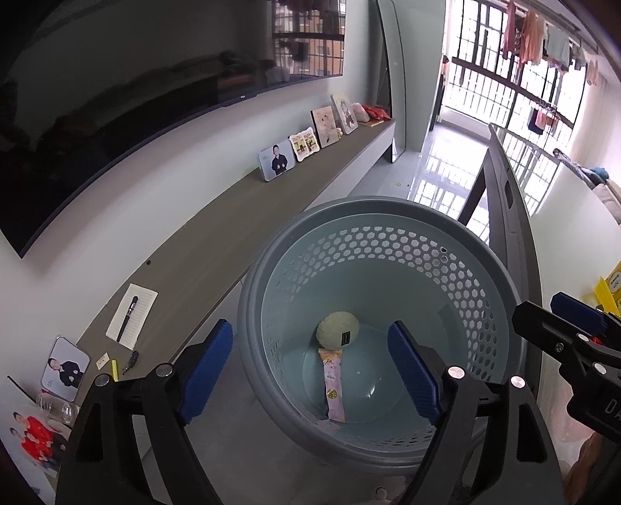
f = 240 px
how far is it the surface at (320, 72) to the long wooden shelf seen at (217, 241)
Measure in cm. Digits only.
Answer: 84.1
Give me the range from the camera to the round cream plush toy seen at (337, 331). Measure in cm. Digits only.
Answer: 37.3
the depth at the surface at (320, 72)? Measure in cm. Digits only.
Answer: 80.5
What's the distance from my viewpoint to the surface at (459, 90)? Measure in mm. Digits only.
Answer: 2339
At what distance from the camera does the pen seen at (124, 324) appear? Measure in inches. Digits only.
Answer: 18.8
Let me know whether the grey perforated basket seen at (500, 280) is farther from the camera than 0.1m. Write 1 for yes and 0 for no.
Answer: 1
